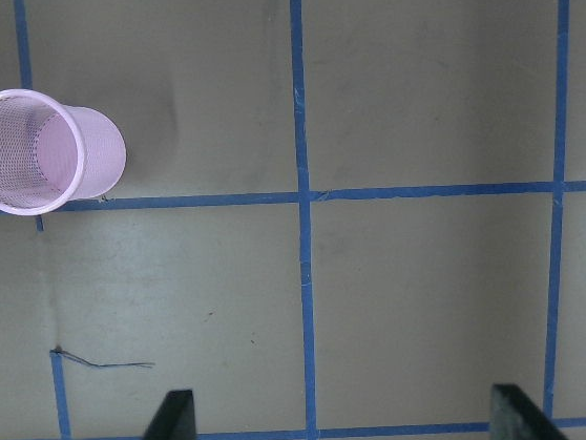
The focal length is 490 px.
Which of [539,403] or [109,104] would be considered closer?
[109,104]

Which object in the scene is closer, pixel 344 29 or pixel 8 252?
pixel 344 29

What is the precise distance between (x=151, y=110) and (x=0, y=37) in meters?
0.147

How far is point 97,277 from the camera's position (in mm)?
469

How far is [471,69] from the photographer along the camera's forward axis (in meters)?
0.436

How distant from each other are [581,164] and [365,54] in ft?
0.736

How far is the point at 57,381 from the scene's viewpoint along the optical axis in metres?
0.485

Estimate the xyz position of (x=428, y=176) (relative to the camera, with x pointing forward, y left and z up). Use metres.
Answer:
(0.450, -0.126, 0.040)

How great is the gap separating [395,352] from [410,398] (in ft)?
0.168

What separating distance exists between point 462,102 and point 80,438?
0.495 m

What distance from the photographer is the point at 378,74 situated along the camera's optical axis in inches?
17.23

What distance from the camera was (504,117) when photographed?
44.1 cm

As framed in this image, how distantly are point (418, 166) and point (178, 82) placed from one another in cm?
23.1

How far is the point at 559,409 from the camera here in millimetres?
482

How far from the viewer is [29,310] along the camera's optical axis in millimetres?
475

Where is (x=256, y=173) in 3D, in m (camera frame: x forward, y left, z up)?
(0.452, 0.033, 0.043)

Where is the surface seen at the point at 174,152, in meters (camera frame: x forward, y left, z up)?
(0.451, 0.108, 0.062)

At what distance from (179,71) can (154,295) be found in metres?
0.209

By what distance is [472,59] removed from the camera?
0.435m

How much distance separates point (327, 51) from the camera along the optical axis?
436 millimetres
